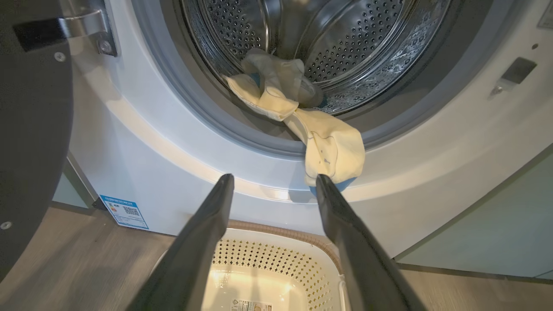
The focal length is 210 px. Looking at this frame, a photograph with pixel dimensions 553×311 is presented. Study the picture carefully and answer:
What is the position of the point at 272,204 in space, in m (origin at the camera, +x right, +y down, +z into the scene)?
(-0.004, 0.085, 0.339)

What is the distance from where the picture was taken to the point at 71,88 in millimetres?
185

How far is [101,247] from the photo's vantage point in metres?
0.452

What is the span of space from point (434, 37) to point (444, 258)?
1.429 ft

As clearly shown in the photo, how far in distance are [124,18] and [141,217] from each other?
0.373 meters

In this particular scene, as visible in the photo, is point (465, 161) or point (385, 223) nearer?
point (465, 161)

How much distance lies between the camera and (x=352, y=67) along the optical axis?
1.752 feet

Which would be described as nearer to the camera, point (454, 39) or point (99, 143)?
point (454, 39)

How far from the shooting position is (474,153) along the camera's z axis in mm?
235

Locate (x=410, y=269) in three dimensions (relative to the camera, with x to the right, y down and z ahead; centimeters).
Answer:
(34.6, 30.5, 53.1)

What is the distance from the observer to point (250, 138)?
275mm

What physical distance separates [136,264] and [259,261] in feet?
0.859

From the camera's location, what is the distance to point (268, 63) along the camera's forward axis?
356 millimetres

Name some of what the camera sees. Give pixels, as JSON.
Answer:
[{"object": "door", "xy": [30, 130]}]

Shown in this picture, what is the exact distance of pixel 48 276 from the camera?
15.61 inches

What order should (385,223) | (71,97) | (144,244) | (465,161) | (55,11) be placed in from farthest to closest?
1. (144,244)
2. (385,223)
3. (465,161)
4. (71,97)
5. (55,11)

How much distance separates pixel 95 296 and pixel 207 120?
1.417 feet

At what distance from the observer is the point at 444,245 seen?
38.5 centimetres
